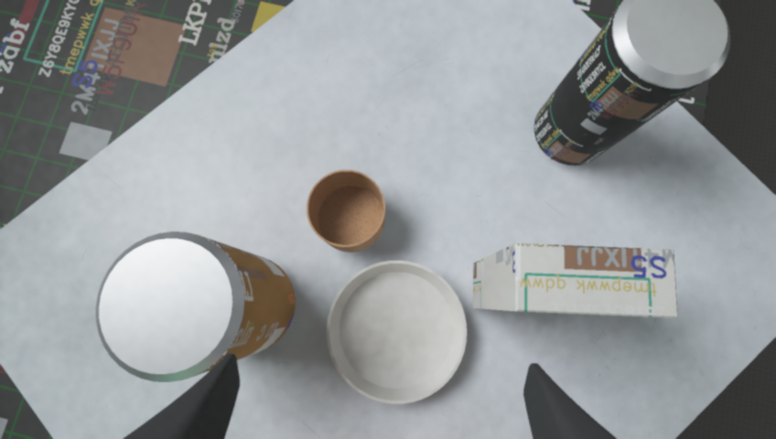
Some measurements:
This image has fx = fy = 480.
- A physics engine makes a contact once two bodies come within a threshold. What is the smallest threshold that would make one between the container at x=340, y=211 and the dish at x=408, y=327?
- Approx. 1.3 cm
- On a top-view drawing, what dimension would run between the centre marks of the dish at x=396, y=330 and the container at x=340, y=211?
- Approx. 8.3 cm
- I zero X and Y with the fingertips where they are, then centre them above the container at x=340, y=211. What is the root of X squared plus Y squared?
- Approx. 8.4 cm
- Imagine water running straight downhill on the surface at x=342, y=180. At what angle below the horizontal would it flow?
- Approx. 89 degrees
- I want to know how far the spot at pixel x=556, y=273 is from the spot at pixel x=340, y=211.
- Approx. 16.6 cm
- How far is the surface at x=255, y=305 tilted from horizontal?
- Approx. 90 degrees
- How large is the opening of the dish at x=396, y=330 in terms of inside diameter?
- Approx. 8.6 cm
